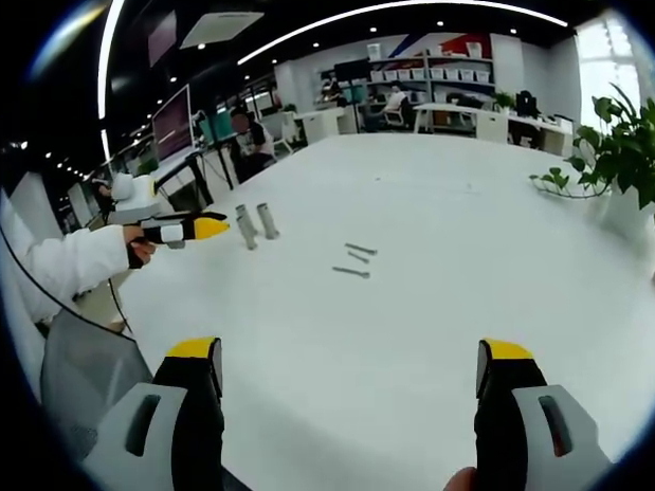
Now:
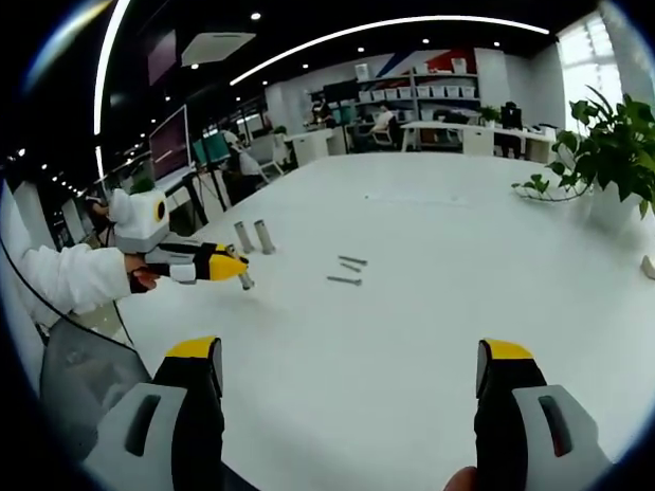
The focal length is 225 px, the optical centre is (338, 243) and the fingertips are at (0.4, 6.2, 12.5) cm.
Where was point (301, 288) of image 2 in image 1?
[304, 278]
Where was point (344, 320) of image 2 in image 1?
[349, 315]
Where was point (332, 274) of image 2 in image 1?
[338, 265]
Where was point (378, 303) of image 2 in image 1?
[386, 298]
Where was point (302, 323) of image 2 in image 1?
[304, 317]
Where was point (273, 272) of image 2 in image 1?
[277, 259]
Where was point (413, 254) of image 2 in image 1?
[425, 245]
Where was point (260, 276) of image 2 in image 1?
[263, 263]
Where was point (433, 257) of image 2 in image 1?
[446, 250]
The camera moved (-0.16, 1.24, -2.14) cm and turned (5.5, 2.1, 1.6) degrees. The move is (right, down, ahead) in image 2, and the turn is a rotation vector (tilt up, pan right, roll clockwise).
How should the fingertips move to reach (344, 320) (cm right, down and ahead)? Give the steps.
Same point in image 1: (349, 315)
Lens distortion: small
Corrected for the turn = (349, 315) rotated by (-5.5, -2.1, -1.6) degrees = (343, 339)
Parallax in y = 339 - 320 = 19 px
Pixels from centre = 339 - 243 = 96 px
Depth = (focal length · move down - pixels from centre · move ahead) / parallax = (225 · 1.24 - 96 · (-2.14)) / 19 = (279 - (-205.44)) / 19 = 484.44 / 19 = 25.5 cm
Right of the camera ≈ 0.7 cm
Down from the camera ≈ 9.1 cm
From the fingertips = (right, down, depth) - fingertips = (0.7, 9.1, 25.5) - (0.4, 6.2, 12.5) = (0.3, 2.9, 13.0) cm
Is that point where the fingertips would close? no
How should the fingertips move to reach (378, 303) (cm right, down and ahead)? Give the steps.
Same point in image 1: (386, 298)
Lens distortion: small
Corrected for the turn = (386, 298) rotated by (-5.5, -2.1, -1.6) degrees = (381, 320)
Parallax in y = 320 - 303 = 17 px
Pixels from centre = 320 - 243 = 77 px
Depth = (focal length · move down - pixels from centre · move ahead) / parallax = (225 · 1.24 - 77 · (-2.14)) / 17 = (279 - (-164.78)) / 17 = 443.78 / 17 = 26.1 cm
Right of the camera ≈ 4.7 cm
Down from the camera ≈ 7.2 cm
From the fingertips = (right, down, depth) - fingertips = (4.7, 7.2, 26.1) - (0.4, 6.2, 12.5) = (4.3, 1.0, 13.6) cm
Is that point where the fingertips would close? no
